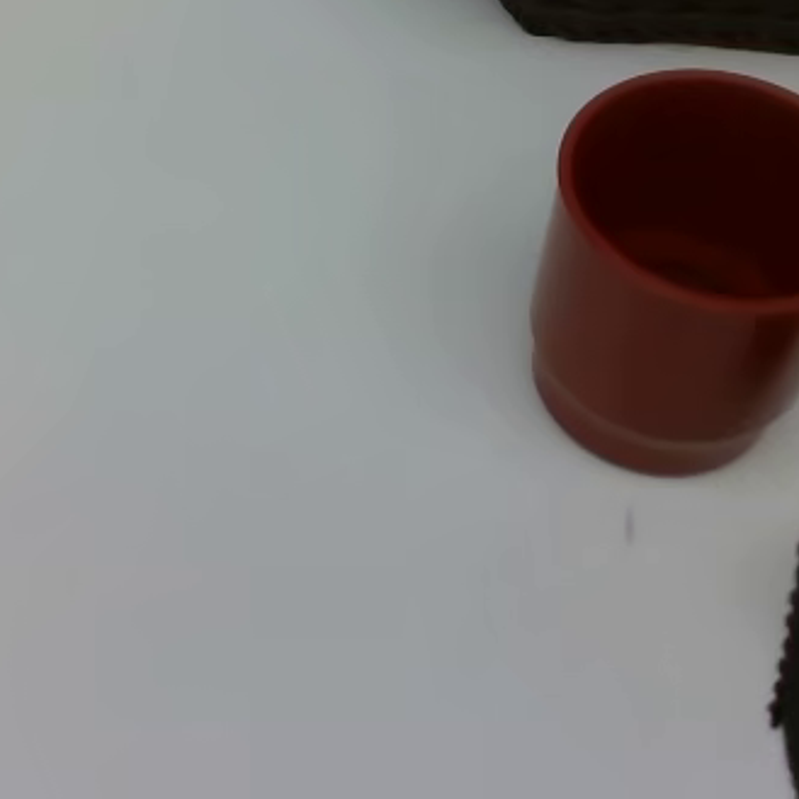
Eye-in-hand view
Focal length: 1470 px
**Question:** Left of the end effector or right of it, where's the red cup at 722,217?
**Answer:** Right

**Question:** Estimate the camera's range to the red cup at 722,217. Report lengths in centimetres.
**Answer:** 42.3 centimetres

